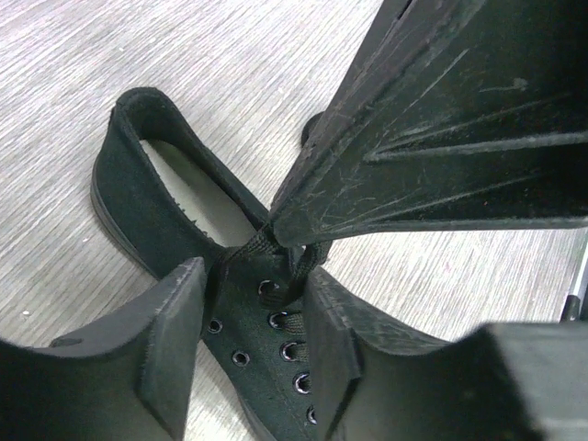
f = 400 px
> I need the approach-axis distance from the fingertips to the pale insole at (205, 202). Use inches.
I'd say 2.6 in.
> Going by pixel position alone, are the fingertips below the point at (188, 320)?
No.
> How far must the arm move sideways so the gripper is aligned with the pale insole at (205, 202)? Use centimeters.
Should be 2.5 cm to the left.
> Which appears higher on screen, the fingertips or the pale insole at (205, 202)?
The pale insole at (205, 202) is higher in the photo.
